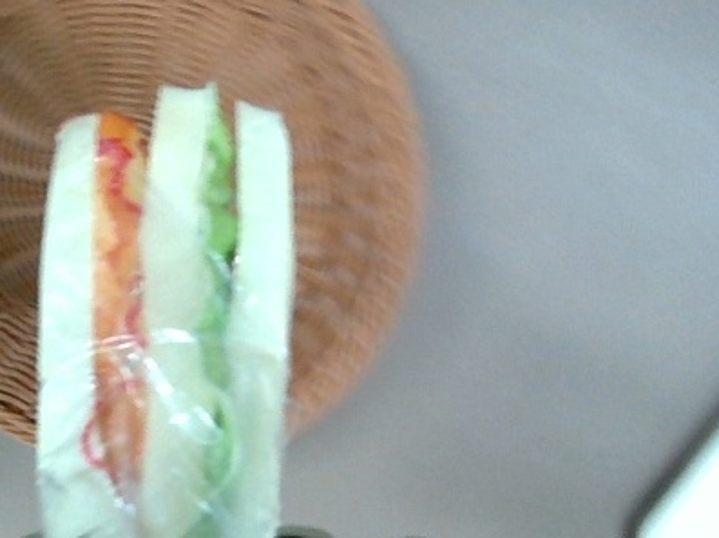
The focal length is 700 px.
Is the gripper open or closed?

The gripper's fingers can't be seen clearly enough in this photo to tell.

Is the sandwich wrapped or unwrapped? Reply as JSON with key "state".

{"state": "wrapped"}

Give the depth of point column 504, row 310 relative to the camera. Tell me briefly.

Close to 405 millimeters.

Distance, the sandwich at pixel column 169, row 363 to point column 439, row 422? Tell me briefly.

~340 millimeters

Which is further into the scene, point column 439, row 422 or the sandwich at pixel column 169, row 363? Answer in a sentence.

Point column 439, row 422 is the more distant one.

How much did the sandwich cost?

The photo doesn't show a price, so I can't tell.

